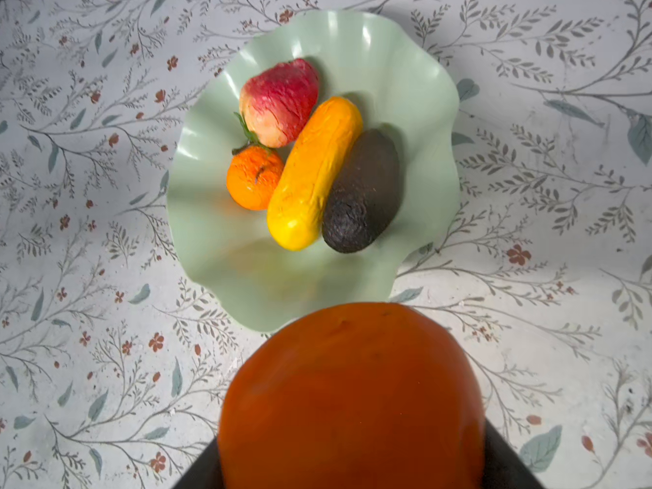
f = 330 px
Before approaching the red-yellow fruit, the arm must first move 58 mm left and 65 mm up.
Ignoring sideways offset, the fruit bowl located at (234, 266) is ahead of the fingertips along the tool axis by 159 mm.
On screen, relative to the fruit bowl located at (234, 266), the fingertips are lower.
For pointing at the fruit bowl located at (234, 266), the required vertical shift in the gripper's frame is down.
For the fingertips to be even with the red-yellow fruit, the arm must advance 198 mm.
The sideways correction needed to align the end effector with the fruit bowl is 96 mm left.
